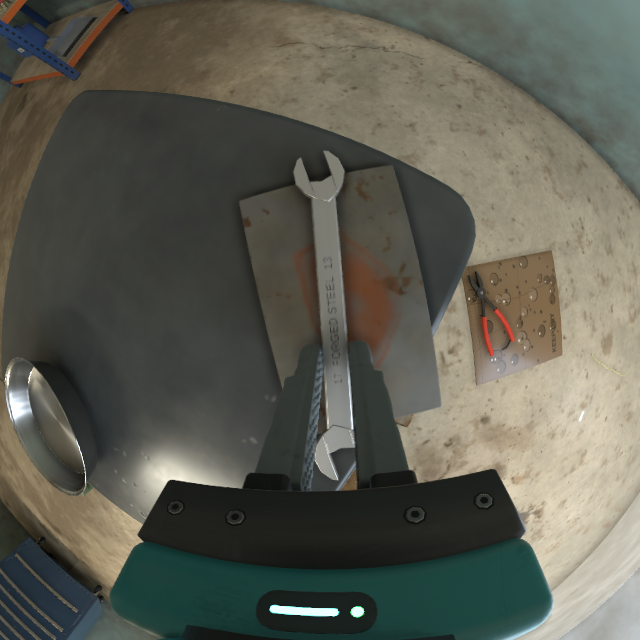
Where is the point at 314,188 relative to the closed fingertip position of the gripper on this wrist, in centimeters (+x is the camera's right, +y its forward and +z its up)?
(-1.2, -1.5, 9.5)

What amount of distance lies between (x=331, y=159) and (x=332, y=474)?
7.69 inches

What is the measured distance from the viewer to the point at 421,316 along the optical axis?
0.552 feet

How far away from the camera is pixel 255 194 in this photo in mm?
174

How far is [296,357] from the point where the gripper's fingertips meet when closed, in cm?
2.6

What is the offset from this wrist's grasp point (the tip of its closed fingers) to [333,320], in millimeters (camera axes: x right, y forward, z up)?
(-2, -6, 20)

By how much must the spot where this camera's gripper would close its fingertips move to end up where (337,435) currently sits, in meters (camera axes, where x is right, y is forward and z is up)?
(0.002, 0.000, -0.050)

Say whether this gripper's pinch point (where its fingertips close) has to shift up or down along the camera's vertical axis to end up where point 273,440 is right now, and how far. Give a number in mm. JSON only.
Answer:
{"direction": "down", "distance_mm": 19}

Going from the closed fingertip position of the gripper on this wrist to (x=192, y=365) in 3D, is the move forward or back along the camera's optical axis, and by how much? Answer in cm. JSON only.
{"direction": "forward", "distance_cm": 2.4}

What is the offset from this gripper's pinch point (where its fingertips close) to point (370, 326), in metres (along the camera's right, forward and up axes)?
(0.021, 0.004, 0.017)

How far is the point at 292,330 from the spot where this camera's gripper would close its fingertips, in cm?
3.1

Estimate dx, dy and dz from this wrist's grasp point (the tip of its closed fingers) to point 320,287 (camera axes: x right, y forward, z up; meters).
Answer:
(-0.009, -0.008, 0.039)

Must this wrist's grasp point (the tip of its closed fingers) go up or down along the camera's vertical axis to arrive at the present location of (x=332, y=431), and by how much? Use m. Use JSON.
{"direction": "down", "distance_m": 0.047}

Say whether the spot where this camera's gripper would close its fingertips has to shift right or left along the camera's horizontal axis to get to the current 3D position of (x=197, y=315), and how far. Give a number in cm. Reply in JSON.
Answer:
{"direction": "left", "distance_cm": 9.3}

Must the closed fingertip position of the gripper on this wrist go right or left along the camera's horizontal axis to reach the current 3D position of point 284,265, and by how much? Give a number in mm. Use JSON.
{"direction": "left", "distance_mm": 30}

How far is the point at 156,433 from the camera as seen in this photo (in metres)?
0.201

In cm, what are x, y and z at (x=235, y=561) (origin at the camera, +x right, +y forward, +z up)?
(-1.6, 3.9, -4.5)

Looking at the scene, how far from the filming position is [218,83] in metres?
0.588
